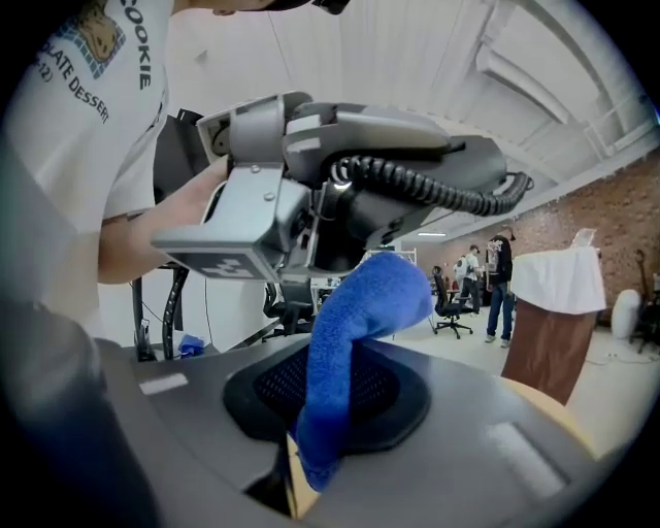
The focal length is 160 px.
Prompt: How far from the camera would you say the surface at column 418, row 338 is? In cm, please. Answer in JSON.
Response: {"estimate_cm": 201.3}

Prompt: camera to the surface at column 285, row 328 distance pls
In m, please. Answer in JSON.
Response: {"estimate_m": 1.518}

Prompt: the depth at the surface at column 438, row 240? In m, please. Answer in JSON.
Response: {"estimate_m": 4.560}

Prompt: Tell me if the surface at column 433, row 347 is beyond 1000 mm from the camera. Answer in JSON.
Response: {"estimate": true}

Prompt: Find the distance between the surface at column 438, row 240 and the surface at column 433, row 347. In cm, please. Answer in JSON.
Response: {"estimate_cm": 401.6}

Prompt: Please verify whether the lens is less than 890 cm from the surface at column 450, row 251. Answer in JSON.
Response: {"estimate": true}

